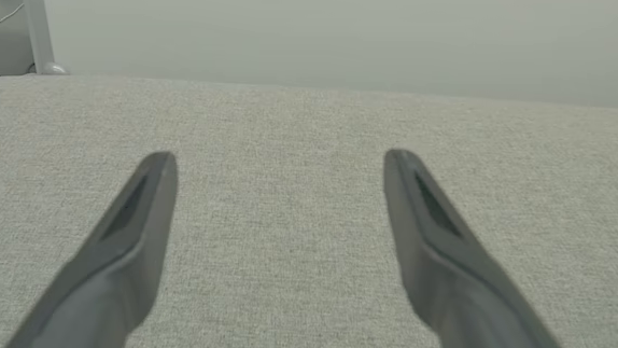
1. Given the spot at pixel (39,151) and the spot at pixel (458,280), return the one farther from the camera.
spot at pixel (39,151)
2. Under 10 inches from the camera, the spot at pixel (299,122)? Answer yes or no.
No
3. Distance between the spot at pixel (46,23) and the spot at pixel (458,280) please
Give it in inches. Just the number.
29.3
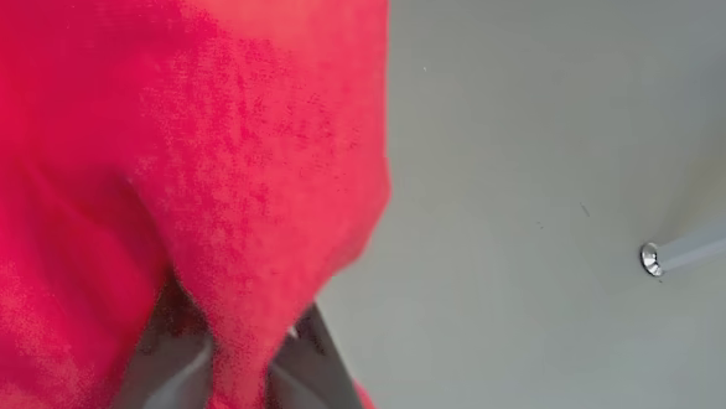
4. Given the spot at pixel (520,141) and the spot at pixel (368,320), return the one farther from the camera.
spot at pixel (520,141)
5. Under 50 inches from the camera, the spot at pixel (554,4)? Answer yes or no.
Yes
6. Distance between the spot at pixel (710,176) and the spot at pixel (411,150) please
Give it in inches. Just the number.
16.4
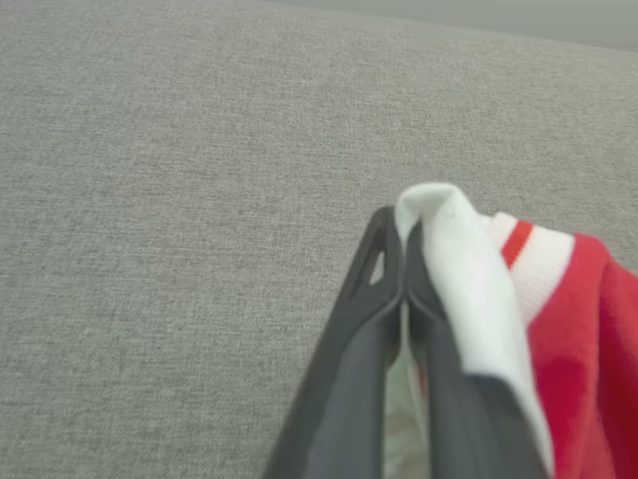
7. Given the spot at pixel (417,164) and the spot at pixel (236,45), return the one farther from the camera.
spot at pixel (236,45)
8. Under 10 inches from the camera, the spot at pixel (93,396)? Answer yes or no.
Yes
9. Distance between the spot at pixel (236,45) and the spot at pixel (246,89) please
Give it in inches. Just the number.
1.9
